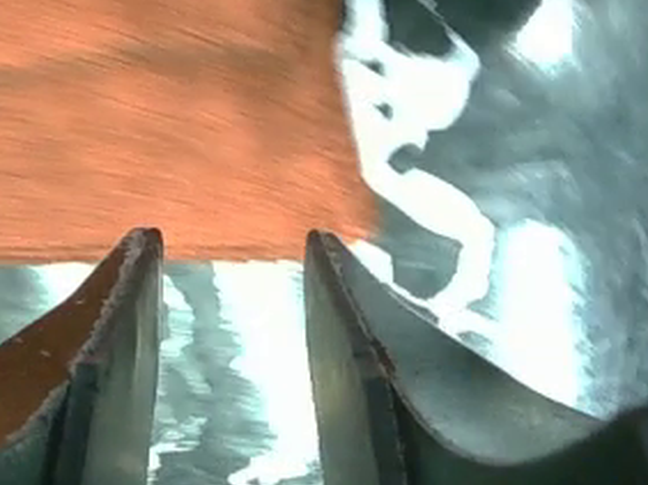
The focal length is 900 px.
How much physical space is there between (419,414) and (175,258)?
132mm

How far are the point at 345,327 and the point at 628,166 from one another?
3.35 inches

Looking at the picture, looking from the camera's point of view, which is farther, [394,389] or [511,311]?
[511,311]

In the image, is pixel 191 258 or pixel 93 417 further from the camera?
pixel 191 258

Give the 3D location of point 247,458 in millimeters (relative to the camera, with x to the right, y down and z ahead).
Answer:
(-21, 58, 252)

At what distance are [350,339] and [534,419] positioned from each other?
29 millimetres

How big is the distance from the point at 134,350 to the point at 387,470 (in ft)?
0.173

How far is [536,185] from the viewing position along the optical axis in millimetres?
175

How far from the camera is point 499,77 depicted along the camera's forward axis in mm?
160

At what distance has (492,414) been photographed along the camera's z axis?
79 millimetres

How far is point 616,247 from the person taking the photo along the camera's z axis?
0.181 m

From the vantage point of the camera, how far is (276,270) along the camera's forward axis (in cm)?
20.2

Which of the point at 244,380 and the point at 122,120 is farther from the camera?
the point at 244,380

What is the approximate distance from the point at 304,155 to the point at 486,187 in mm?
35

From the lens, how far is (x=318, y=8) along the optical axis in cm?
15.5

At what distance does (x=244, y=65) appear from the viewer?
16.5 centimetres

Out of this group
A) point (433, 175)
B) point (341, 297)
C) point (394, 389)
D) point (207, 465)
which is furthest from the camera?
point (207, 465)

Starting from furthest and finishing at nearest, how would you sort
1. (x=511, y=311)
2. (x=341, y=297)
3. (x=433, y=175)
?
(x=511, y=311) > (x=433, y=175) > (x=341, y=297)

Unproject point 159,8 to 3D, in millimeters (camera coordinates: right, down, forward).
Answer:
(-30, -43, 160)

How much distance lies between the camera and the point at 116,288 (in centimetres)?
11.5

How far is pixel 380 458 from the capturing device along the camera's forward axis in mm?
84

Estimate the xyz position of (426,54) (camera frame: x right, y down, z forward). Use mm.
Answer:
(18, -34, 160)

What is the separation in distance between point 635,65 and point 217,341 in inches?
4.60
